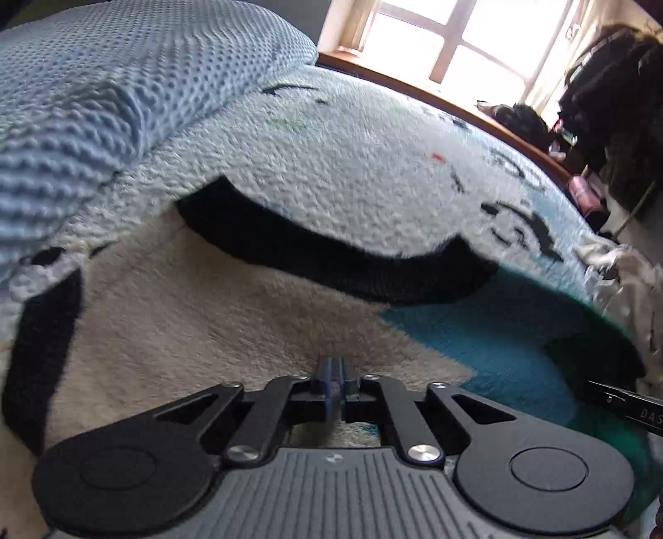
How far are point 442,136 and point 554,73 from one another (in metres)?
2.25

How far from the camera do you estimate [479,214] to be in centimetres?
31.4

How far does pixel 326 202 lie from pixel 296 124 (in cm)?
16.3

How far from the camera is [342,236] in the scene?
21.8 cm

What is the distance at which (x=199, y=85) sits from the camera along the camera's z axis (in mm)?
300

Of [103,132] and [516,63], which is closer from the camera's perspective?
[103,132]

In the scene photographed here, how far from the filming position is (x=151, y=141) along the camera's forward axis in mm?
234

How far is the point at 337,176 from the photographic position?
0.891 ft

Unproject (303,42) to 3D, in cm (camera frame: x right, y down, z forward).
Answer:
(-8.2, -59.4, 57.7)

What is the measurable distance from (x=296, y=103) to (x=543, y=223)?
398 mm

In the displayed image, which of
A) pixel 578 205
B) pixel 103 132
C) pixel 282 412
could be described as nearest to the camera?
pixel 282 412

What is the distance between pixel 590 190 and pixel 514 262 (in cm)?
146.7

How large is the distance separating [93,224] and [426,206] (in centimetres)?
28.1

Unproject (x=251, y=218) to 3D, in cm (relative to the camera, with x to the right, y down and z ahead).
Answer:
(-5.8, -4.7, 20.3)

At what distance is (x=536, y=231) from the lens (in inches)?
13.82

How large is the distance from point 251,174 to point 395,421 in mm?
223

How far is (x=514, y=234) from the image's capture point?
315 mm

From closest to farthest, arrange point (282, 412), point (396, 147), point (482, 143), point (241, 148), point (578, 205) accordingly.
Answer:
point (282, 412)
point (241, 148)
point (396, 147)
point (482, 143)
point (578, 205)

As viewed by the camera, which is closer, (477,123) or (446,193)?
(446,193)

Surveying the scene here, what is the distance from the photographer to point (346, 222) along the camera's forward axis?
0.23 metres

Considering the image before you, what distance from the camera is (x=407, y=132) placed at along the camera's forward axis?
0.43 meters

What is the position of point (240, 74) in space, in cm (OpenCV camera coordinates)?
(-14.8, -32.9, 38.2)

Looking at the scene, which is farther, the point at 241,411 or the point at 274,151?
the point at 274,151
